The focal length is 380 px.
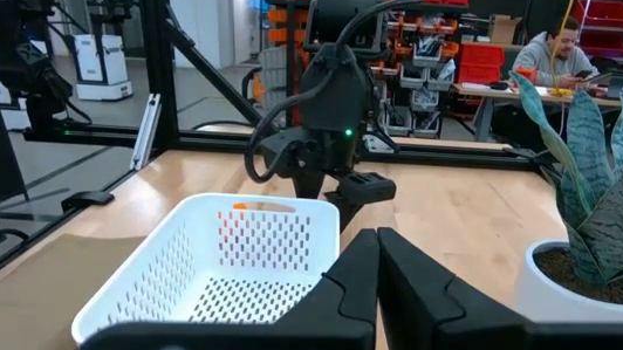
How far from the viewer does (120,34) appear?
355.9 cm

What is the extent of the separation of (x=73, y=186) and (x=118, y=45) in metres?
1.813

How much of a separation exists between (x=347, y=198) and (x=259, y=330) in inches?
13.88

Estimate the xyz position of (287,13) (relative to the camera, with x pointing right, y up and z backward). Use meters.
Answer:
(-0.140, 0.970, -2.295)

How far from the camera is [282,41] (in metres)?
2.416

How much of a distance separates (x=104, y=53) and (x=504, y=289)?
3.965 metres

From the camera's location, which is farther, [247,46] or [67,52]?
[247,46]

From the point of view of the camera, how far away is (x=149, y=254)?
295 mm

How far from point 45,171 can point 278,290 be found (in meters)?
2.675

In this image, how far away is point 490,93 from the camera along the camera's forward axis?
1.931 m

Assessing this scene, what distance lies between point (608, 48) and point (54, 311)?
431.3 centimetres

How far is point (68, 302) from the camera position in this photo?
33.1cm

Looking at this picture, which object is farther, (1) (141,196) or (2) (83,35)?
(2) (83,35)

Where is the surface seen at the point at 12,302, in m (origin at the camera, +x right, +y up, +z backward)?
(-0.248, -0.106, -0.330)

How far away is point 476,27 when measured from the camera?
203.2 centimetres

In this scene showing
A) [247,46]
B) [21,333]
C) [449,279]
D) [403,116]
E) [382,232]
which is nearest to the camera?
[449,279]

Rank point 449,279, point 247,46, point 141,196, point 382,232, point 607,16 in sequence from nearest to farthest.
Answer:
point 449,279
point 382,232
point 141,196
point 607,16
point 247,46

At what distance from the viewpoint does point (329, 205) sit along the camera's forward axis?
35.5 centimetres

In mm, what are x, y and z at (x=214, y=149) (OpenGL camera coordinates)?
(-176, 47, -714)

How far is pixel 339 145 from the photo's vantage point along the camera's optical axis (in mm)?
374

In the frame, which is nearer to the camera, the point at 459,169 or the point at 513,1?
the point at 459,169

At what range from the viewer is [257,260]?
0.380 m

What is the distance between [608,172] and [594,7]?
3991 mm
